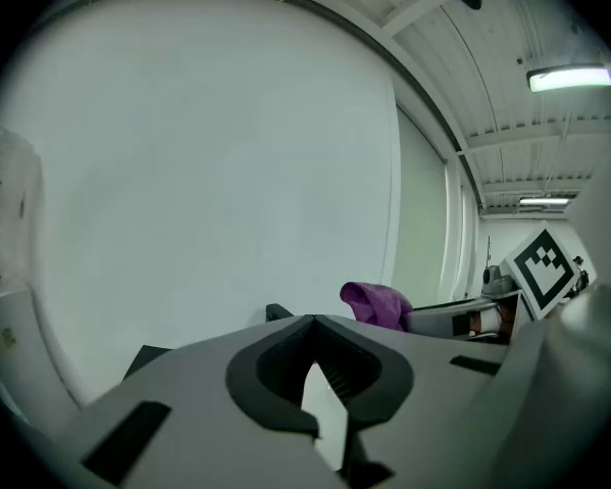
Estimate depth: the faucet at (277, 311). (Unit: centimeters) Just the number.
40.7

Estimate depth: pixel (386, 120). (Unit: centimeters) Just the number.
76.1

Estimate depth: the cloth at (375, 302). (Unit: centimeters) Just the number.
15.0

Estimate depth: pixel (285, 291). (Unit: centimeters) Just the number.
49.0

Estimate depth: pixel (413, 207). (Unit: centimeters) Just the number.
123.7

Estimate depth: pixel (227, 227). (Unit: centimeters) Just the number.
40.6

